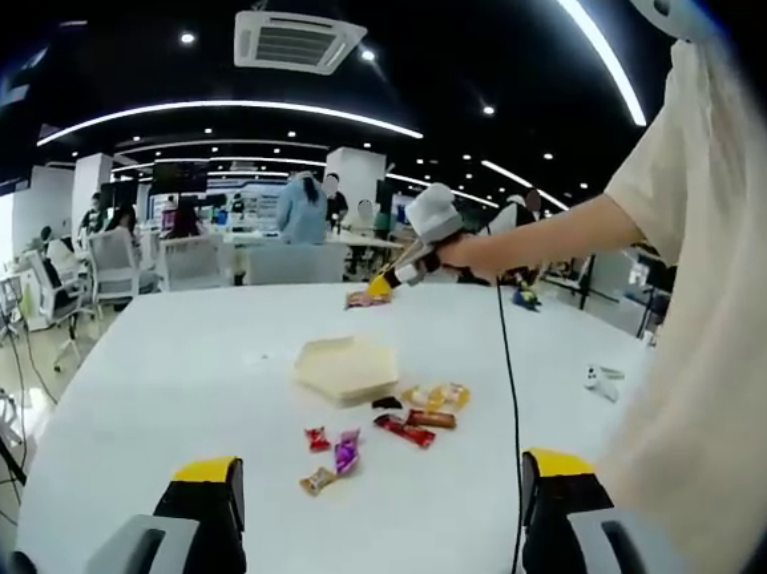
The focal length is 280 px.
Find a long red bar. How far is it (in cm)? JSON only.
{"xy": [406, 428], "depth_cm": 41.9}
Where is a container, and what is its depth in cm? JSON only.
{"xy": [347, 367], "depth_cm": 57.5}
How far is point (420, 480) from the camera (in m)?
0.334
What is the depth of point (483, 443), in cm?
40.9
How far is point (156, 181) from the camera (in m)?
1.772
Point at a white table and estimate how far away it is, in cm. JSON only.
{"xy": [170, 384], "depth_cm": 42.1}
